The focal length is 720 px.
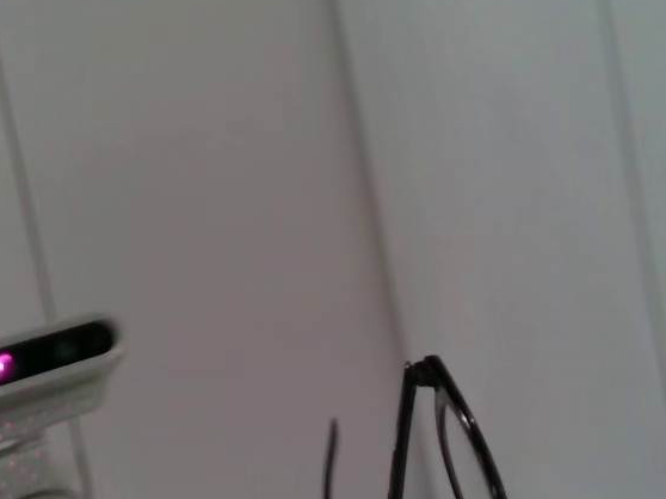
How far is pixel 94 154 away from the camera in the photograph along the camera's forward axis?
71.5cm

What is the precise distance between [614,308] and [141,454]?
48.2 cm

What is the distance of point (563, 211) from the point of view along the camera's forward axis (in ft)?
1.668

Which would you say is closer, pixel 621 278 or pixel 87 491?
pixel 621 278

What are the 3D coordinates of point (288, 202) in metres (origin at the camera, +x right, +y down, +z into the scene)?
(-0.048, -0.051, 0.775)

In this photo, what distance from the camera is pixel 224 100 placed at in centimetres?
75.1

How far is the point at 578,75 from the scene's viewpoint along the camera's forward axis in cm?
46.8

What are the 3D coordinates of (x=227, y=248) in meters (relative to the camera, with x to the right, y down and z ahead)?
(-0.111, -0.001, 0.756)

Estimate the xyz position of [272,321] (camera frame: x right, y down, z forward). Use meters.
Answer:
(-0.065, 0.077, 0.771)

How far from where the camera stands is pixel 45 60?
69.4cm

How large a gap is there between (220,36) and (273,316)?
0.296 meters

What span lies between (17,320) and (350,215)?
0.353 m

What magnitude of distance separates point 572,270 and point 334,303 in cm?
32.7

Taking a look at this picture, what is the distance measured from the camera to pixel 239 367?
0.761 m

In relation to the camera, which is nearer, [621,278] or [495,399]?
[621,278]

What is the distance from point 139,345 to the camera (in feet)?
2.395

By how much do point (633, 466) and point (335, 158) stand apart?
42.3 centimetres

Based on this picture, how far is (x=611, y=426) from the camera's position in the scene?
53.0 centimetres

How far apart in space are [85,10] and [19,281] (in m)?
0.267

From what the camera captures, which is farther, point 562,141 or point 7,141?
point 7,141

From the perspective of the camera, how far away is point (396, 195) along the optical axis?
747mm
